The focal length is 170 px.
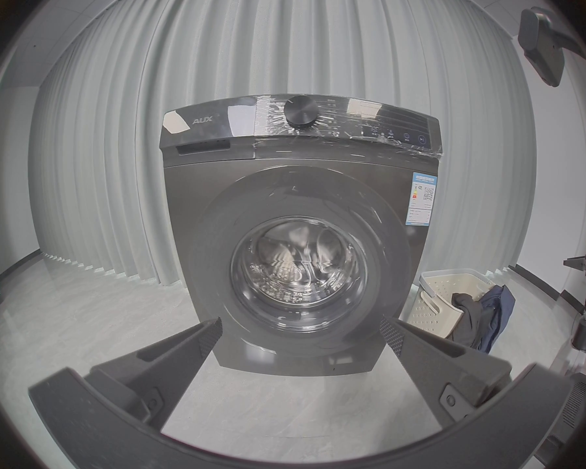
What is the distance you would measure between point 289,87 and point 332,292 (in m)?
0.936

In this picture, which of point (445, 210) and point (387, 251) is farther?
point (445, 210)

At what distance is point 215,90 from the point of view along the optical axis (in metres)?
0.675

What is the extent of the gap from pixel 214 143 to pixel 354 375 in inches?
33.19

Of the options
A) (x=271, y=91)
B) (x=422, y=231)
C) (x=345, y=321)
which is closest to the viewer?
(x=422, y=231)

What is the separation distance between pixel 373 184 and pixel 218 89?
90.9 centimetres

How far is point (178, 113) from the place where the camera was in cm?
26.0

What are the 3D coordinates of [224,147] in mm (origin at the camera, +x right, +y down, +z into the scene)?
(-125, -160, 279)

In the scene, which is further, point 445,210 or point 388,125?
point 445,210

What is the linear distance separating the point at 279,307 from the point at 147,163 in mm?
1049

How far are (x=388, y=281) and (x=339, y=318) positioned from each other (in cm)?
15.1

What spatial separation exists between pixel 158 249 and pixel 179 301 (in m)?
0.350

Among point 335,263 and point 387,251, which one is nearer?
point 387,251

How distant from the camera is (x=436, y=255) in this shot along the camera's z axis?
3.161 feet

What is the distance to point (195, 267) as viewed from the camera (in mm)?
337

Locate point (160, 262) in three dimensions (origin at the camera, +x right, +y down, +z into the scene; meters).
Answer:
(-0.857, 0.178, 0.925)

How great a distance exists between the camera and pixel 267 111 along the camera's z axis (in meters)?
0.256

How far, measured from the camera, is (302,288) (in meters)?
0.412

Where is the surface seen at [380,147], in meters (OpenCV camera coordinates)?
(0.156, -0.156, 0.263)

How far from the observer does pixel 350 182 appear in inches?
10.15

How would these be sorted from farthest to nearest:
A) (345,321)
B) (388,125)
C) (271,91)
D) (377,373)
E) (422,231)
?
(271,91), (377,373), (345,321), (422,231), (388,125)

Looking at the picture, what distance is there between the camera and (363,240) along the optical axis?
306 millimetres

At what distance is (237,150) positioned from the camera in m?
0.280
